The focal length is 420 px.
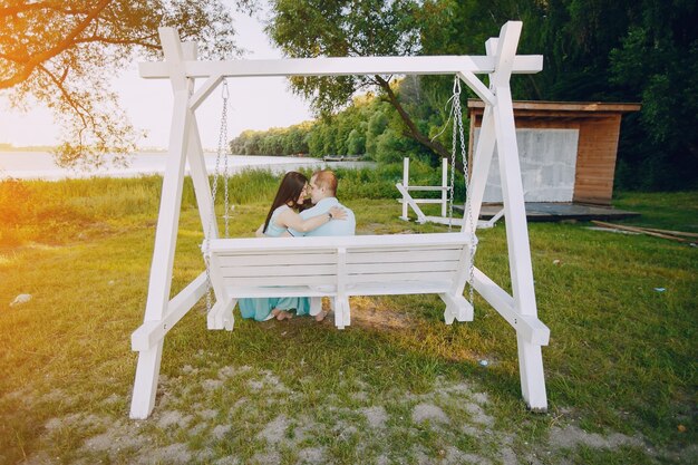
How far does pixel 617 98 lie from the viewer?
18500mm

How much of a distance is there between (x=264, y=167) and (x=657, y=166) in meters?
16.8

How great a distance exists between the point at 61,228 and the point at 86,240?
1.23 m

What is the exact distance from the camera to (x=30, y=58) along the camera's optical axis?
9.59 meters

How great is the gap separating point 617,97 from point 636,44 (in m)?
4.31

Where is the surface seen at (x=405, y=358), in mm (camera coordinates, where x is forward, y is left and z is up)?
(3547, -475, -1062)

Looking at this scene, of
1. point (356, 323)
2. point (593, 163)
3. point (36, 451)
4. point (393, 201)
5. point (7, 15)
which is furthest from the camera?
point (393, 201)

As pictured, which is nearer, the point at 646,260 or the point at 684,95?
the point at 646,260

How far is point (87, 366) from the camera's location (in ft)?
11.4

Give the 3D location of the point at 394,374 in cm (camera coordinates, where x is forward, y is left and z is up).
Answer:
(333, -36, -112)

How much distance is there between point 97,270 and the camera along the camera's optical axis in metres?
6.29

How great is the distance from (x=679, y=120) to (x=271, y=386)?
58.3 ft

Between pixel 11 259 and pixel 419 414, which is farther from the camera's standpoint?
pixel 11 259

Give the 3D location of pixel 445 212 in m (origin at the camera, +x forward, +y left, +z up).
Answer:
(11.18, -2.56, 0.53)

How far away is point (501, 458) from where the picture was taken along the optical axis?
243 centimetres

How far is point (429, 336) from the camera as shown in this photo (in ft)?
12.9

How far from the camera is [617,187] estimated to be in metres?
18.8

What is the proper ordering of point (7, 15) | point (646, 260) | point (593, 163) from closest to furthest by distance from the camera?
point (646, 260) < point (7, 15) < point (593, 163)

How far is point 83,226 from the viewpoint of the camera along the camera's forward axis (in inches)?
396

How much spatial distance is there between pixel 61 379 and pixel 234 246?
6.10 ft

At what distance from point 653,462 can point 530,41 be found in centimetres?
2019

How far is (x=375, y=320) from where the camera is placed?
4.43 m

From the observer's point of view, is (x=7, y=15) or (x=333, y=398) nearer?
(x=333, y=398)
